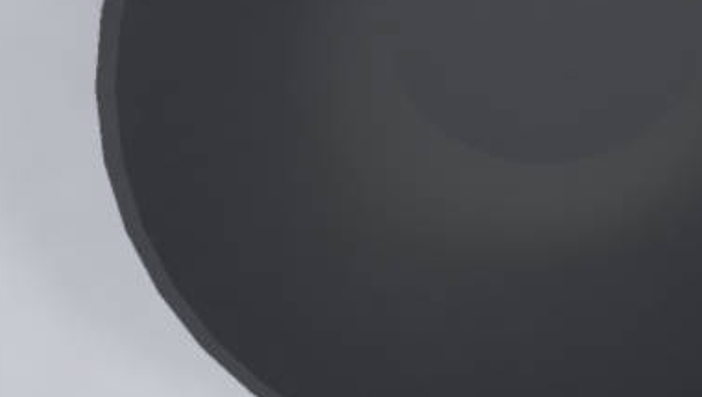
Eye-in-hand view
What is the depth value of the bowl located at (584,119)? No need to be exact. 27 cm
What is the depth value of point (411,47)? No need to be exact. 26 cm
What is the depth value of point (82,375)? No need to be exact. 30 cm
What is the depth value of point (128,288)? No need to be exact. 29 cm
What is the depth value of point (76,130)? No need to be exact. 28 cm
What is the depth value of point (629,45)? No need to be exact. 26 cm
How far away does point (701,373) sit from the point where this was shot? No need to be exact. 26 cm
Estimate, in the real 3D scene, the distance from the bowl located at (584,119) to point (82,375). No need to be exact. 12 cm
